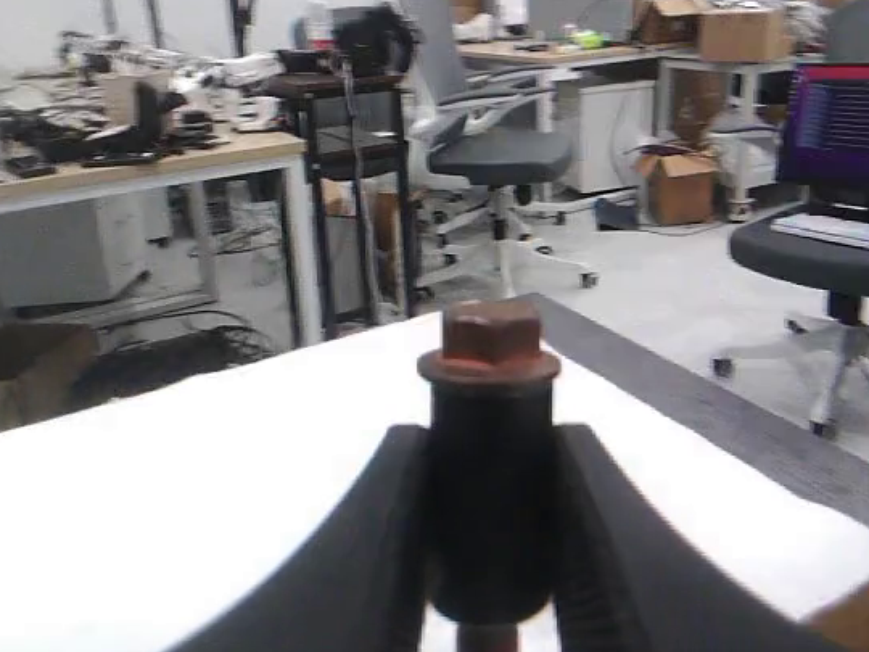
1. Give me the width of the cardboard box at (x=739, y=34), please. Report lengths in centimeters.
I'd put it at 21.0 cm.
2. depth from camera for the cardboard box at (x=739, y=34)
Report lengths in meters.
About 3.252 m from the camera.
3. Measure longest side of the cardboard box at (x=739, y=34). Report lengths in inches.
About 13.7 in.
